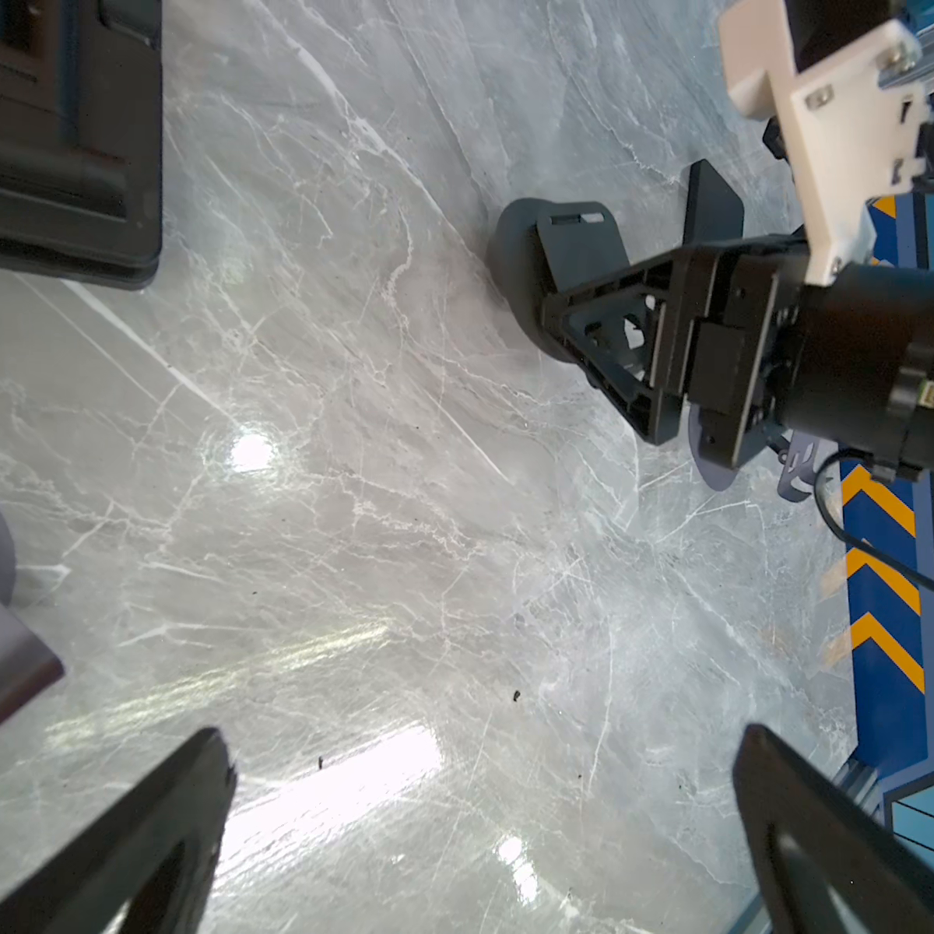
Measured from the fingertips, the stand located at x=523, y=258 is 0.20 metres away.
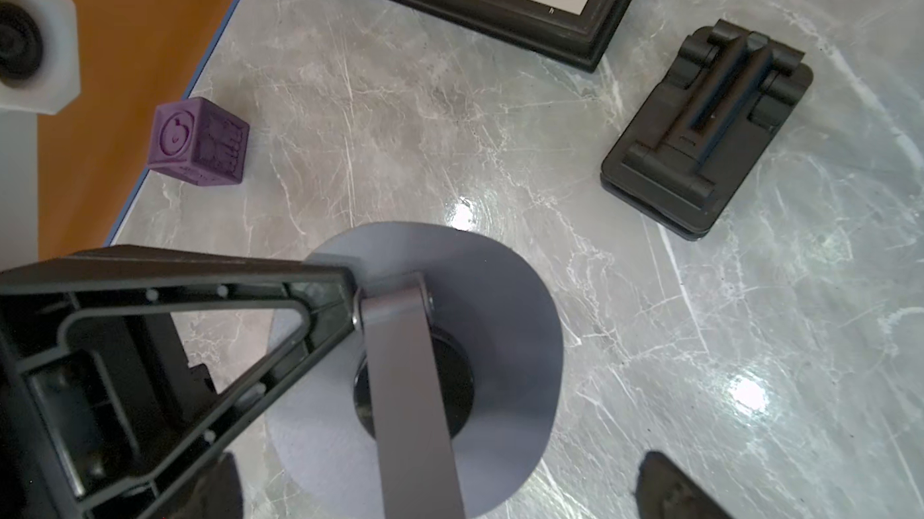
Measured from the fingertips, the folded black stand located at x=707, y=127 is 0.24 metres away.
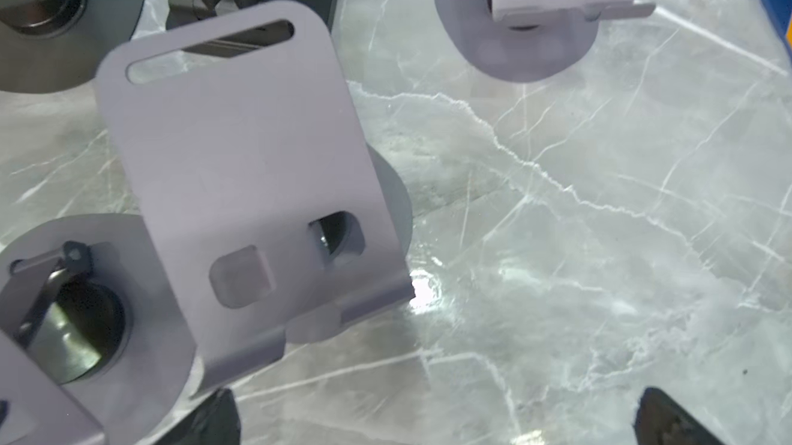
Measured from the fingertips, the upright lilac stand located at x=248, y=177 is 0.07 metres away.
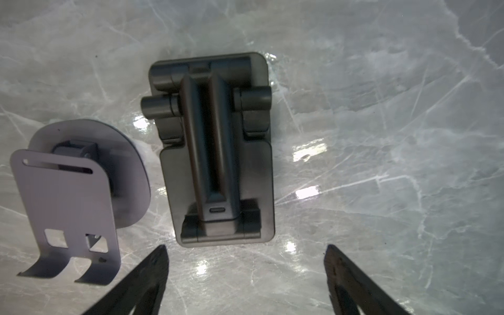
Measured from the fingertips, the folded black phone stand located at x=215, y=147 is 0.06 metres away.
